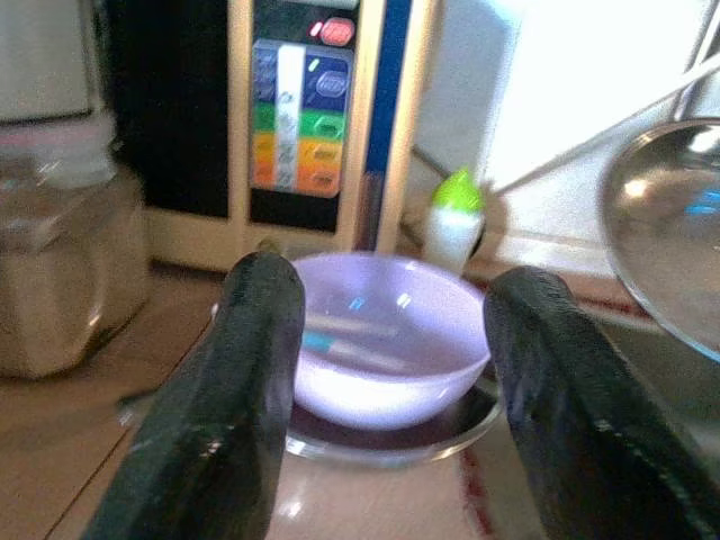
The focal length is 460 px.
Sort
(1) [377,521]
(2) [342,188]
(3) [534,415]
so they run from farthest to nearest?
(2) [342,188] → (1) [377,521] → (3) [534,415]

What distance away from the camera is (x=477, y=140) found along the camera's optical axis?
47.6 centimetres

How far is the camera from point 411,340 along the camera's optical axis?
308 millimetres

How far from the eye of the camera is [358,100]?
31.2 cm

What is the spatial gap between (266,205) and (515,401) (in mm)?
289

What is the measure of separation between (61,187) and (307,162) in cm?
15.6

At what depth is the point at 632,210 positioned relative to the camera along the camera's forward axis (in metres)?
0.28

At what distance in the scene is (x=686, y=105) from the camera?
0.43 meters

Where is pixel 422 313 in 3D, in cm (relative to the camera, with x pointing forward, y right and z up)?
(31.7, 4.1, -3.2)

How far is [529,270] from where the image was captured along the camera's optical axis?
4.00 inches

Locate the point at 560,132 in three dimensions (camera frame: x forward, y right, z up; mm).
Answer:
(469, 205, 141)

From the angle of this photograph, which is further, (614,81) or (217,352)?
(614,81)

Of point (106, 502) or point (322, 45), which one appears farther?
point (322, 45)

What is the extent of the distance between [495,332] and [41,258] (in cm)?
24.0

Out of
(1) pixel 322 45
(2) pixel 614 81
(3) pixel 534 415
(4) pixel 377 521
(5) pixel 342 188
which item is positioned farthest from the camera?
(2) pixel 614 81

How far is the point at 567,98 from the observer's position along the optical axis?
1.499ft

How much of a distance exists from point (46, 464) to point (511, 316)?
9.57 inches

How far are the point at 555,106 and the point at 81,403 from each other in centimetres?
47.7

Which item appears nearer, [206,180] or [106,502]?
[106,502]

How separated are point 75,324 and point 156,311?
7.8 centimetres

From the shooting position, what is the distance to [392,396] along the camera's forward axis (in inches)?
8.64

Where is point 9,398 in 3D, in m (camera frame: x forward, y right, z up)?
(0.254, -0.200, -0.074)

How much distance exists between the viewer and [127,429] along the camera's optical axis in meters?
0.24
